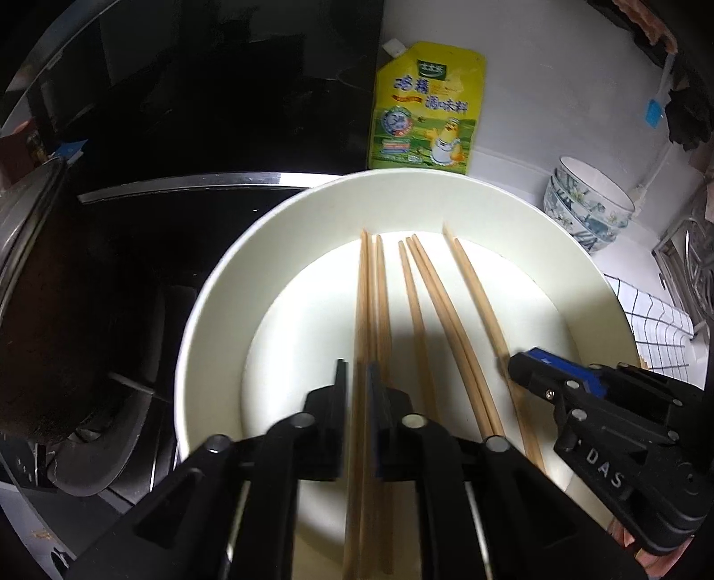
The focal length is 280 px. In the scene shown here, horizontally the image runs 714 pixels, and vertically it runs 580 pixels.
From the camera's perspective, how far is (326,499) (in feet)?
0.402

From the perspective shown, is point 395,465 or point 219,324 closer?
point 395,465

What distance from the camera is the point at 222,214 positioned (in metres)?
0.259

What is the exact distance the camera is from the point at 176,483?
0.154ft

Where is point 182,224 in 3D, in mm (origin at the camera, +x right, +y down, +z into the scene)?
(-192, -83, 249)

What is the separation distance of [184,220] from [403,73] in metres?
0.291

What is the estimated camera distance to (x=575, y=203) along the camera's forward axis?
215 mm

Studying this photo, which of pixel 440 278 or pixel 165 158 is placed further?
pixel 165 158

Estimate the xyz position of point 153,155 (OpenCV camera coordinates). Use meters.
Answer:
(-0.267, -0.190, 0.246)

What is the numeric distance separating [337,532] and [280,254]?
17.2 centimetres

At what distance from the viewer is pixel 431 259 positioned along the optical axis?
210 mm

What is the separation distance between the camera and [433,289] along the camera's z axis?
0.194 metres

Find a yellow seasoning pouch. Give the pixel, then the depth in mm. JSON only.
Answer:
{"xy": [426, 107], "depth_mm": 248}

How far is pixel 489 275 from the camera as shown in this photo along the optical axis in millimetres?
208

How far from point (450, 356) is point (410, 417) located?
103 mm

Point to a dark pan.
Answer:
(49, 312)

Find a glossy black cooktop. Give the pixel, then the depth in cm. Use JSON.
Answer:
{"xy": [179, 223], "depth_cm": 25.0}

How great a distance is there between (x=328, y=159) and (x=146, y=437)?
298 mm

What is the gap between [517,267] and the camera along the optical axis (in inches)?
8.43
